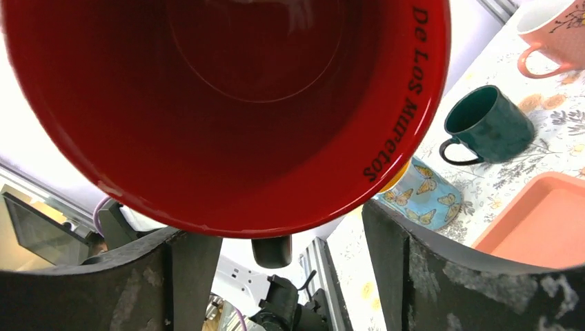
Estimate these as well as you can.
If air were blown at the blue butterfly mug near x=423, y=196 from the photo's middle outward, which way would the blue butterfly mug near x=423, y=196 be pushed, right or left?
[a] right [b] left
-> a
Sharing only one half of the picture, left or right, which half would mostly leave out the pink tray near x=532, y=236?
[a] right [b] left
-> b
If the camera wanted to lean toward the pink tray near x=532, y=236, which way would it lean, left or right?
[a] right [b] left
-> a
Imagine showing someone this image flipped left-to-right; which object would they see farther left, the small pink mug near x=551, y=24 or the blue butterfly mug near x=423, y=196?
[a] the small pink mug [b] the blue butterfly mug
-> a
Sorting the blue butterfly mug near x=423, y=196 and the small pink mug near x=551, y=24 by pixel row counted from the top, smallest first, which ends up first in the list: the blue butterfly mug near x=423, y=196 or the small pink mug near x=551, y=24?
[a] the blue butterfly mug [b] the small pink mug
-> b
